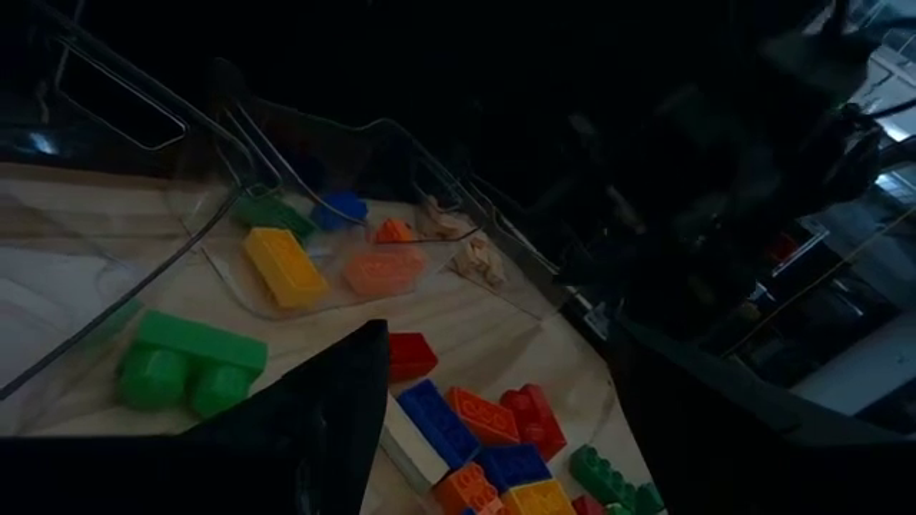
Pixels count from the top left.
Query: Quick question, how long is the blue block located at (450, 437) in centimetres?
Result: 6.7 centimetres.
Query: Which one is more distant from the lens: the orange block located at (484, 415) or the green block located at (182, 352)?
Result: The orange block.
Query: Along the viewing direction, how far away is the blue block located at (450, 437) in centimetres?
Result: 33.4 centimetres.
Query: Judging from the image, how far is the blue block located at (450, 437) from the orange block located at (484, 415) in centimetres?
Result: 5.4 centimetres.
